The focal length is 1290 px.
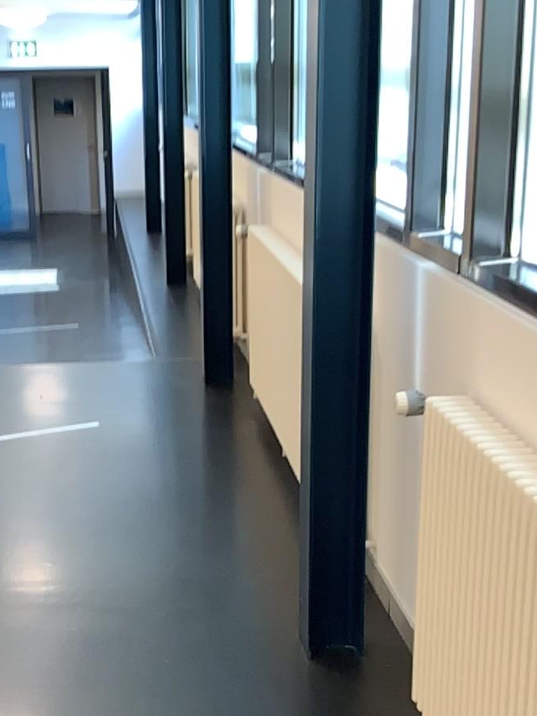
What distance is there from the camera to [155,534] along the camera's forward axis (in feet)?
14.4

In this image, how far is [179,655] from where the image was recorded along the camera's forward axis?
349 centimetres

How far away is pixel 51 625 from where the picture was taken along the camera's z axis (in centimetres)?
367

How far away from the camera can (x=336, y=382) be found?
12.9 ft

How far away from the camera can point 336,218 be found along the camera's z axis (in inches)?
158

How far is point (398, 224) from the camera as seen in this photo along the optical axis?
127 inches

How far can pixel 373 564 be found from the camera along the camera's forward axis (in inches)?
157

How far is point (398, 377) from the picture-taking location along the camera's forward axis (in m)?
3.61

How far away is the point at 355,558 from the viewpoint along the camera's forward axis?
150 inches
